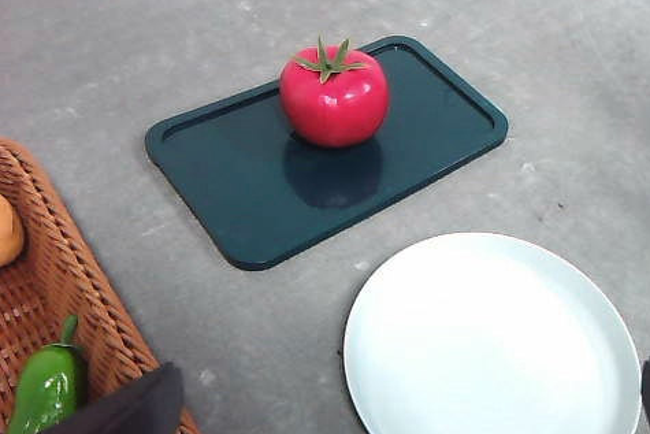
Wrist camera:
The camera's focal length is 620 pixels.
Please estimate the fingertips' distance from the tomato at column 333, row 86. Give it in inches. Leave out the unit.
14.7

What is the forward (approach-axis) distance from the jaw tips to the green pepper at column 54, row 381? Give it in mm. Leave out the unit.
170

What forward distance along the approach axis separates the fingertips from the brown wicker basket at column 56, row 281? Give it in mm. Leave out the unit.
223

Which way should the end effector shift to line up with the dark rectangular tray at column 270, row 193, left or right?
left

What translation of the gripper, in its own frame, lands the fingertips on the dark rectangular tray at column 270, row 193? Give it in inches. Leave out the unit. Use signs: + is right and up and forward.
(-4.3, -2.7, 13.5)

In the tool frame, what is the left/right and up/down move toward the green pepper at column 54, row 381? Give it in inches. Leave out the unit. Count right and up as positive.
(-7.4, -4.6)

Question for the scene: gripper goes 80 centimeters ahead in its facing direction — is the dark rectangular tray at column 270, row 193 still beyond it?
no

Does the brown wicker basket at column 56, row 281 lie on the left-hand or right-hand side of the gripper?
left

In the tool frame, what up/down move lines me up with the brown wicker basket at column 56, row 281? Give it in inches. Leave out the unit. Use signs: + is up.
-3.3

